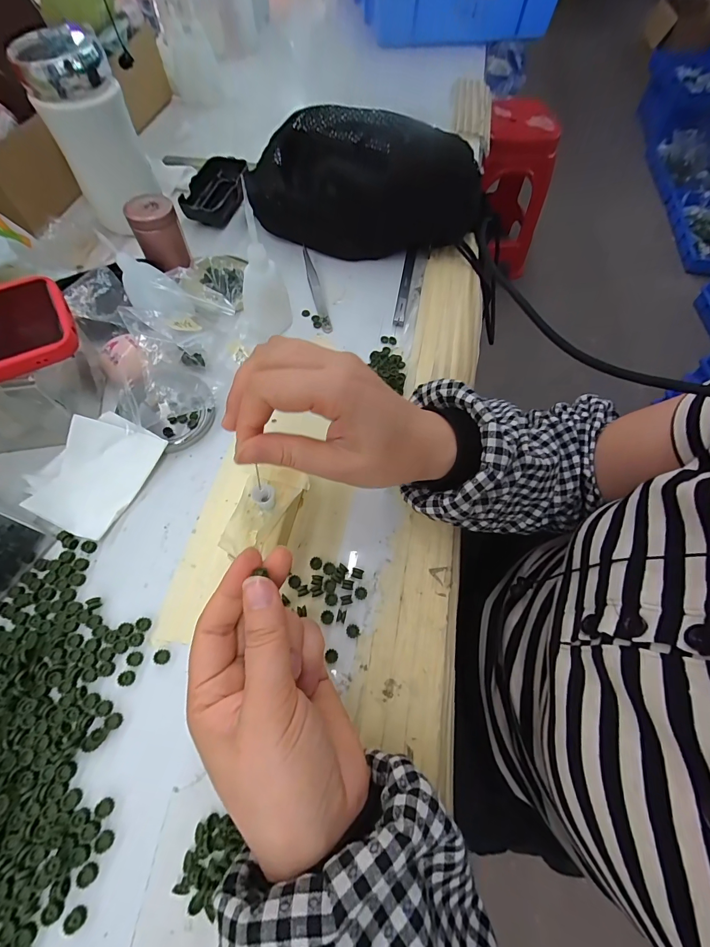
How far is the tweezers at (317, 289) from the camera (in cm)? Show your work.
Edge pixels: (305, 247), (328, 333)
Actual size across the line of sight ≈ 9.5 cm
Size in pixels = √((328 - 305)² + (333 - 247)²) = 89 px
Focal length ≈ 370 px
Distance from the camera = focal length · actual size / size in pixels = 370 · 9.5 / 89 = 39.5 cm
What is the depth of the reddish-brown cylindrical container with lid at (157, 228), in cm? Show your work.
Edge pixels: (142, 195), (172, 270)
Actual size across the line of sight ≈ 8.0 cm
Size in pixels = √((172 - 142)² + (270 - 195)²) = 81 px
Distance from the camera = focal length · actual size / size in pixels = 370 · 8.0 / 81 = 36.5 cm
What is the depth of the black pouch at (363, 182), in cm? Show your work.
Edge pixels: (244, 174), (481, 202)
Actual size across the line of sight ≈ 25.5 cm
Size in pixels = √((481 - 244)² + (202 - 174)²) = 239 px
Distance from the camera = focal length · actual size / size in pixels = 370 · 25.5 / 239 = 39.5 cm
